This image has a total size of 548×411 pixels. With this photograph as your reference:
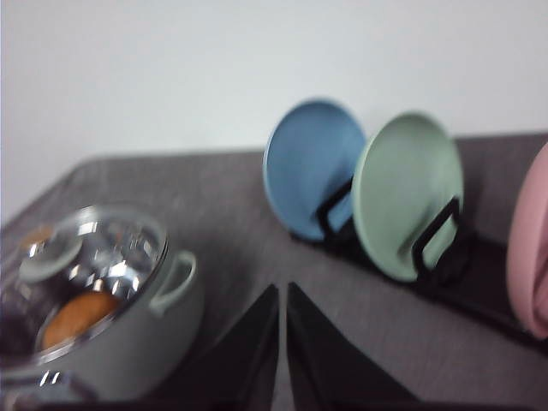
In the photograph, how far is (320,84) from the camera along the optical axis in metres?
0.740

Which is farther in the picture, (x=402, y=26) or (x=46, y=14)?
(x=46, y=14)

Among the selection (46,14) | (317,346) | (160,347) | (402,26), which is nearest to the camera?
(317,346)

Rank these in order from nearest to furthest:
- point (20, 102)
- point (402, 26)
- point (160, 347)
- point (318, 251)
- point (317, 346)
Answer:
point (317, 346) → point (160, 347) → point (318, 251) → point (402, 26) → point (20, 102)

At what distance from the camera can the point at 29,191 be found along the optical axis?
1.026m

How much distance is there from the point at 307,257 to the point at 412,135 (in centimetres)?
22.3

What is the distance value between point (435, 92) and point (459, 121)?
2.86 inches

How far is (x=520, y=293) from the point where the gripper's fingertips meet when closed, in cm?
26.8

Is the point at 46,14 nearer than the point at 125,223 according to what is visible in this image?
No

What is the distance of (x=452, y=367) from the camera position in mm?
394

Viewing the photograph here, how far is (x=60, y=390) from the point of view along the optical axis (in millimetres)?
371

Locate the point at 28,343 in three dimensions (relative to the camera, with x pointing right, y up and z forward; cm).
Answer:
(-31.5, -17.5, 48.4)

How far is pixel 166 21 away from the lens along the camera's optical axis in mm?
764

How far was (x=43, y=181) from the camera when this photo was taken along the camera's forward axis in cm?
113.0

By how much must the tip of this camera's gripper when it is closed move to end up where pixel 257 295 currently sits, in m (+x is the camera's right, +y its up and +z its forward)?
(-0.034, -0.097, 0.411)

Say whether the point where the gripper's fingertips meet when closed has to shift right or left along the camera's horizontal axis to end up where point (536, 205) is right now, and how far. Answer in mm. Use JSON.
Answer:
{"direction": "right", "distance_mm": 191}

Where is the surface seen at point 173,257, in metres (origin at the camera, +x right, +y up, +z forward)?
(-0.124, -0.061, 0.446)

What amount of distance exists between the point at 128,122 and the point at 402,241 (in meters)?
0.774

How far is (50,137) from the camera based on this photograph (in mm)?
1113

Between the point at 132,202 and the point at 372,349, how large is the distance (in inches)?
23.67

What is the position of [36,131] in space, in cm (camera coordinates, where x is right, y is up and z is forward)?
(-70.2, 21.0, 111.4)

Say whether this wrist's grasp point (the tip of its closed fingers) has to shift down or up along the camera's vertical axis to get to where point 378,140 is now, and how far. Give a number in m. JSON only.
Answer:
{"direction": "up", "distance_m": 0.100}

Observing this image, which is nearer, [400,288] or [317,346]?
[317,346]

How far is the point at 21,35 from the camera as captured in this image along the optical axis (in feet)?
2.971

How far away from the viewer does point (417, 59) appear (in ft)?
2.144

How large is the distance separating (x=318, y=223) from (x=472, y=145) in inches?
13.50

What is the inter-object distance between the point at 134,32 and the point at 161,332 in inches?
25.63
